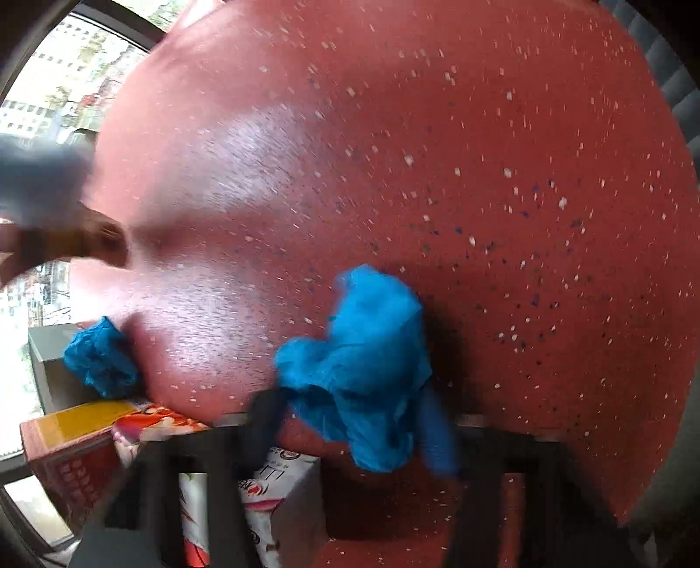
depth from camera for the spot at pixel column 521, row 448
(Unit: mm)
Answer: Somewhere near 64 millimeters.
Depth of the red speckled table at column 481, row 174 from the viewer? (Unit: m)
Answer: The depth is 0.108 meters.
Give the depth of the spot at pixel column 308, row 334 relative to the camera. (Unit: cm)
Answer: Depth: 13.3 centimeters.
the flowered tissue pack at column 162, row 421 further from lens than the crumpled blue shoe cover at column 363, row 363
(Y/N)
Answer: Y
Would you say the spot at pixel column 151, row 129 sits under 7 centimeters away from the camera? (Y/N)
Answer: N
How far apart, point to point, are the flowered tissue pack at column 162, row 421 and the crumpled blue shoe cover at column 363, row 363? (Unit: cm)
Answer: About 17.3 centimeters.
